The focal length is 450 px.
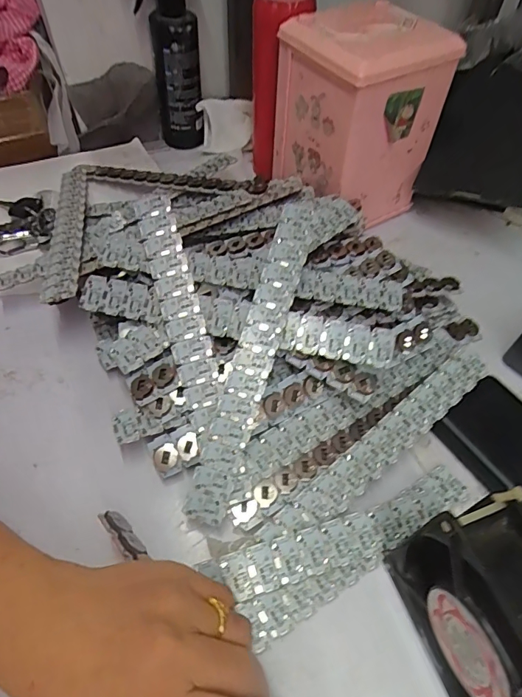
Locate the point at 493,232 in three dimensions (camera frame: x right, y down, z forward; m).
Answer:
(0.273, -0.135, 0.530)

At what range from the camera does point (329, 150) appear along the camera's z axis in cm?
44.2

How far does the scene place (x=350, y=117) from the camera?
0.393 metres

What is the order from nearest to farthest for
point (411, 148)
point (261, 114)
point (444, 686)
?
point (444, 686) < point (411, 148) < point (261, 114)

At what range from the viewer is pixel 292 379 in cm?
35.8

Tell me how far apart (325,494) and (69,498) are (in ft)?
0.629

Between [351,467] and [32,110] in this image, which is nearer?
[351,467]

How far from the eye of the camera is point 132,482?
341 millimetres

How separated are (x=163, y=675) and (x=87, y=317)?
303 mm

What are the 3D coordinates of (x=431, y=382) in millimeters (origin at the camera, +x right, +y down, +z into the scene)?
(140, 28, 368)

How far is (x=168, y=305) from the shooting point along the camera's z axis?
0.357 metres

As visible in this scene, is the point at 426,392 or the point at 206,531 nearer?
the point at 206,531

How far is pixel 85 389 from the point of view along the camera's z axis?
386 mm

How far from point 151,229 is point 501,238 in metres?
0.406

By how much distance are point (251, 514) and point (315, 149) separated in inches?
13.91

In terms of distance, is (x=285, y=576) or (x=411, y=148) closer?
(x=285, y=576)

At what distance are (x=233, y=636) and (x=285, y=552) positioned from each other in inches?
3.26

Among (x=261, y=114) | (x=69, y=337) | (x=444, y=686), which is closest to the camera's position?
(x=444, y=686)

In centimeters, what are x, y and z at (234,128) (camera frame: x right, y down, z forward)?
(-3.4, -28.9, 59.4)

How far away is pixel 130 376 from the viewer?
1.154 feet

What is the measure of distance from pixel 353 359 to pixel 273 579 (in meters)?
0.164

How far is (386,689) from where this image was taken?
0.273 m

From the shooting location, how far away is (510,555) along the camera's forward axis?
21.9 cm
